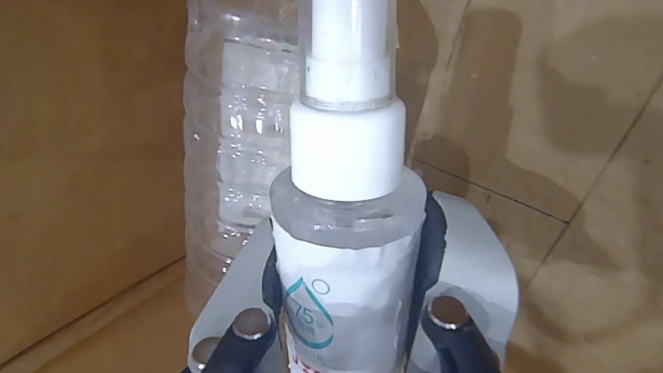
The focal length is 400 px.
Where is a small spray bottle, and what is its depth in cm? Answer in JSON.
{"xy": [348, 206], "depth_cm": 9.2}
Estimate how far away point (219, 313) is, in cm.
9.3
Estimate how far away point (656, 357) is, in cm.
13.4
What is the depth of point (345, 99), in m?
0.08
